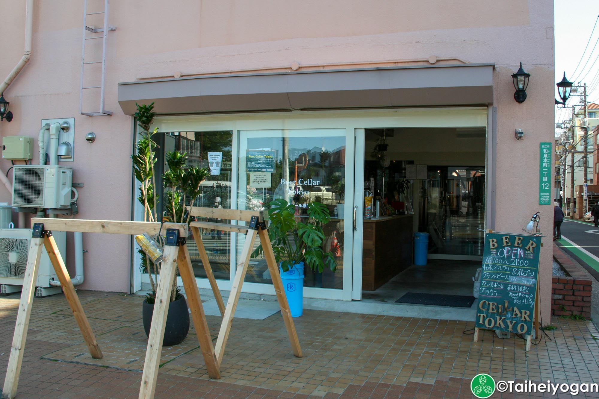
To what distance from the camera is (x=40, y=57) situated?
25.8 ft

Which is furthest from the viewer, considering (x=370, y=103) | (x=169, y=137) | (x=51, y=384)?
(x=169, y=137)

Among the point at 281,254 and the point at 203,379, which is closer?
the point at 203,379

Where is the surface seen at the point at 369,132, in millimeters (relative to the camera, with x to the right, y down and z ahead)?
(1423, -1371, 9805)

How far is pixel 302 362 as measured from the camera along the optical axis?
4.56 metres

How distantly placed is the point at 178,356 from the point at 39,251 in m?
1.66

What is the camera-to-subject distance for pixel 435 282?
8.29m

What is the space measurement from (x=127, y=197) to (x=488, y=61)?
17.8 ft

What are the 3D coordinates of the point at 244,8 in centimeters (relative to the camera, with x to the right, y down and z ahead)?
(-79, -272, 683)

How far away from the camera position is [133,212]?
741cm

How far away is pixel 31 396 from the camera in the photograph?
3861 mm

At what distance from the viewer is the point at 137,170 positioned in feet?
16.6

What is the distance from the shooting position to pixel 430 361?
181 inches

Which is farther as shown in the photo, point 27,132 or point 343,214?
point 27,132

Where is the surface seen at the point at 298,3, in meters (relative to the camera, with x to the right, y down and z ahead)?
(-0.01, -2.70, 6.59)

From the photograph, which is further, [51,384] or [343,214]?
[343,214]

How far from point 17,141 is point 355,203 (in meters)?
5.56

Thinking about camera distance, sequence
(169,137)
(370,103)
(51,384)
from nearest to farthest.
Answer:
(51,384)
(370,103)
(169,137)

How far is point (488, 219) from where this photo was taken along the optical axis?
584cm

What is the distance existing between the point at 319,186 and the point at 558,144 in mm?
49048

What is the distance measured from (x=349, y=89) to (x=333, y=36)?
0.90 metres

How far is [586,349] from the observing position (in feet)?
16.3

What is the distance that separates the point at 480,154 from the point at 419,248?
2.58 meters
